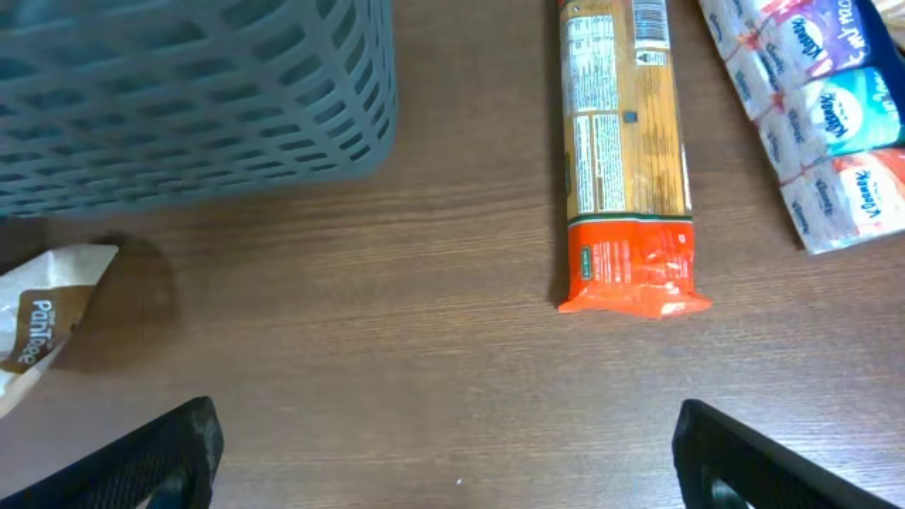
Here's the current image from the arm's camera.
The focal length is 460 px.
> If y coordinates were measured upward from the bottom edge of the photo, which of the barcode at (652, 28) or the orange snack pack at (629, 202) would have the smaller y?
the orange snack pack
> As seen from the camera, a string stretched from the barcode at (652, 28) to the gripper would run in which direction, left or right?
left
